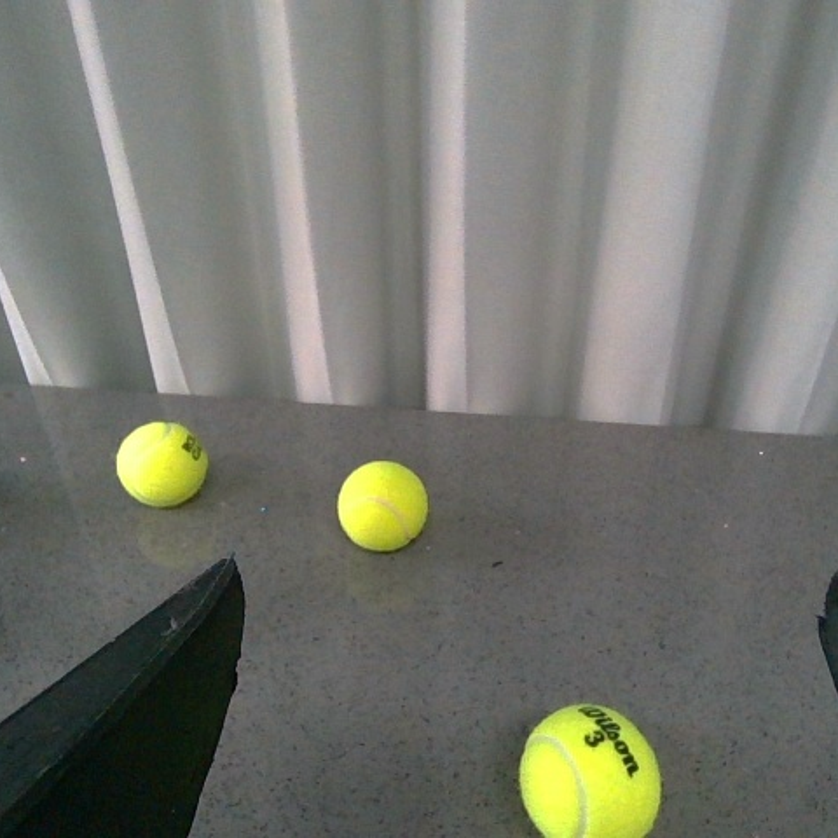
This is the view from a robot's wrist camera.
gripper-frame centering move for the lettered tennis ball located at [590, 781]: 5 centimeters right and 22 centimeters down
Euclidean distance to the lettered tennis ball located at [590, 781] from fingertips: 25 centimeters
